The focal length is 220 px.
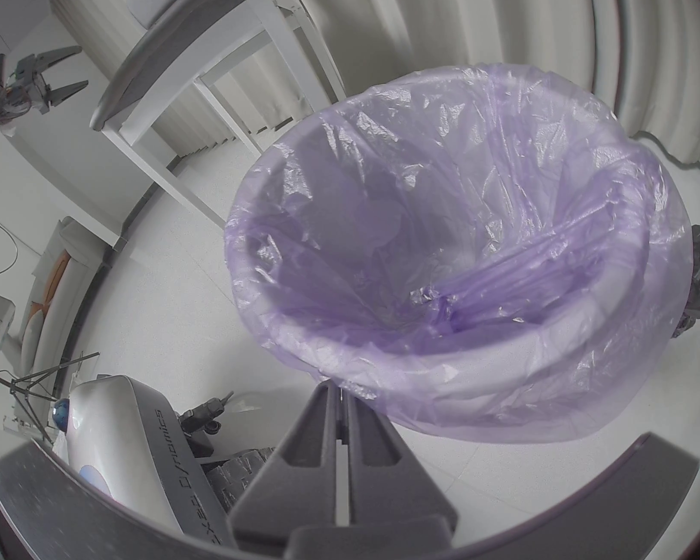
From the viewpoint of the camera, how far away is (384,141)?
163 mm

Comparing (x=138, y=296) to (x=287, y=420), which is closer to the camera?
(x=287, y=420)

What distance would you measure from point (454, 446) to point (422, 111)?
33.0 centimetres

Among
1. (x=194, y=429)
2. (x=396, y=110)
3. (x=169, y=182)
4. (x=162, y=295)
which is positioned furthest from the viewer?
(x=162, y=295)

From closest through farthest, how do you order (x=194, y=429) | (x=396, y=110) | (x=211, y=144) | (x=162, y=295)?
(x=396, y=110) → (x=194, y=429) → (x=162, y=295) → (x=211, y=144)

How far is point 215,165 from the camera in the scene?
109.3 cm

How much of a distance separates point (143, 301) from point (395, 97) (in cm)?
109.4

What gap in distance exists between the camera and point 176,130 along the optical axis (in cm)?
145.8

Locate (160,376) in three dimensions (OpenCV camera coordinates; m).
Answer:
(-0.513, 0.274, 0.459)

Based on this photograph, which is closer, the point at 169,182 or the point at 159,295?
the point at 169,182

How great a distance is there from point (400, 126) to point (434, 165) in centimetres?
4.4

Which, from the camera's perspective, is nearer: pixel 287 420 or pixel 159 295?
pixel 287 420

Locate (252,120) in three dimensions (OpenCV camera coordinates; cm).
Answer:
(-51.4, -84.3, 94.2)

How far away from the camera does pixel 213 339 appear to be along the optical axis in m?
0.427

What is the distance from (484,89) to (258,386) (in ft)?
1.504

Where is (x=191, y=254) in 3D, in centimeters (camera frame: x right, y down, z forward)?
(-55.7, -8.4, 67.0)

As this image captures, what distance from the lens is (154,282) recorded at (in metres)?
0.741

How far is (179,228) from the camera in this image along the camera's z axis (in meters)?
0.869

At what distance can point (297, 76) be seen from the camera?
0.708ft

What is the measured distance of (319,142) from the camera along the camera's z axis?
0.151 metres

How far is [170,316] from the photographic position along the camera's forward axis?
1.819 ft

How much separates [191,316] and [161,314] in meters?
0.229

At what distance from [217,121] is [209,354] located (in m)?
1.509
